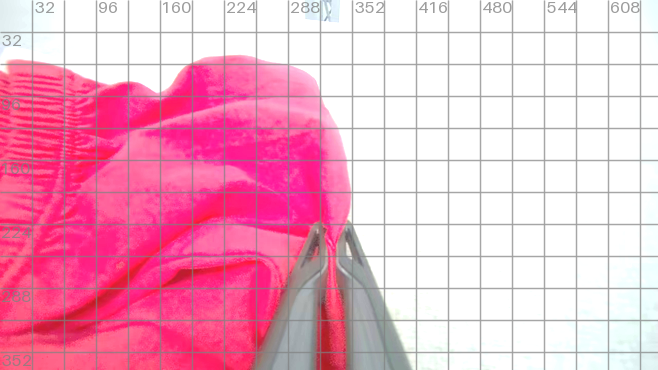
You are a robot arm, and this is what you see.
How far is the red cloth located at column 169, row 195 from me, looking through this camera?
The depth of the red cloth located at column 169, row 195 is 10.4 cm.
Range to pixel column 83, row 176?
From the look of it, pixel column 83, row 176 is 11.8 cm from the camera.
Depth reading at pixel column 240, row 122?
From the look of it, pixel column 240, row 122 is 11.7 cm from the camera.
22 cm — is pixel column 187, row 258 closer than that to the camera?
Yes.
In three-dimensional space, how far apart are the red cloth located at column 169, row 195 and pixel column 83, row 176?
The real-world distance between the red cloth located at column 169, row 195 and pixel column 83, row 176 is approximately 5.4 cm.
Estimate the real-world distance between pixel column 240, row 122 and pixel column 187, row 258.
The distance from pixel column 240, row 122 to pixel column 187, row 258 is 6.3 cm.
